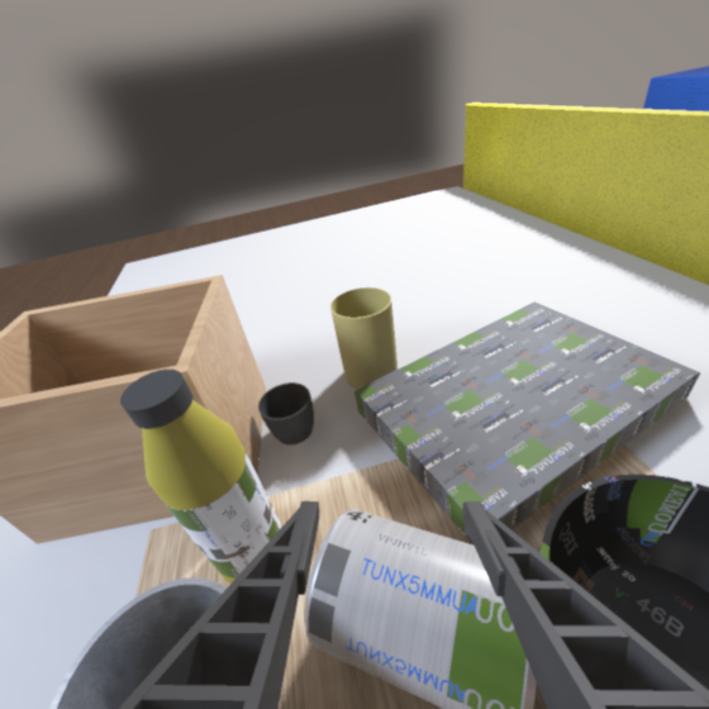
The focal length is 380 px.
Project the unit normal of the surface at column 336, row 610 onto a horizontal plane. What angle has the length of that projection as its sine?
roughly 44°
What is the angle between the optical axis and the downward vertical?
roughly 54°
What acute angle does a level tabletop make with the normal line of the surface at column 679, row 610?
roughly 90°
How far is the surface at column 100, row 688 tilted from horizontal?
roughly 81°
